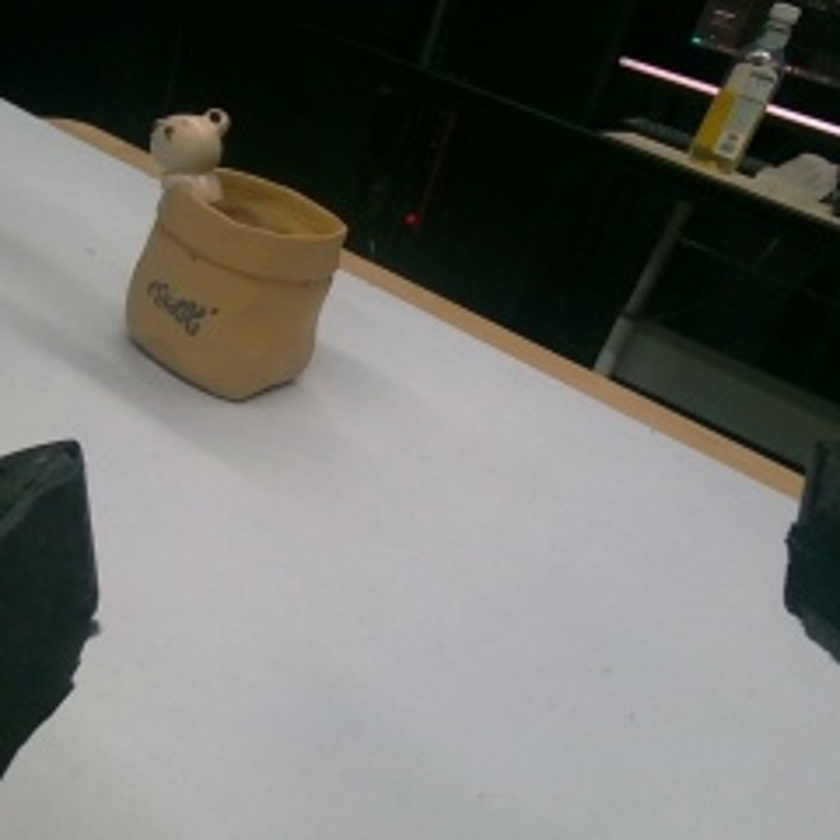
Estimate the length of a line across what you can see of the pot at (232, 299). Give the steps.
Actual size ≈ 7.9 cm
Edge pixels: (145, 242), (332, 271)
Size in pixels = √((332 - 145)² + (271 - 242)²) = 189 px
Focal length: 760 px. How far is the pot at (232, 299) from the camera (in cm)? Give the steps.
Depth = focal length × actual size / size in pixels = 760 × 7.9 / 189 = 31.8 cm
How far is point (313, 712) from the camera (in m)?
0.201
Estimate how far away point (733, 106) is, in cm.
119.0
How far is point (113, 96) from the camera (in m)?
1.364
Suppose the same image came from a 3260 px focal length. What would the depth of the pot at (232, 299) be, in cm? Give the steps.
Depth = focal length × actual size / size in pixels = 3260 × 7.9 / 189 = 136.3 cm
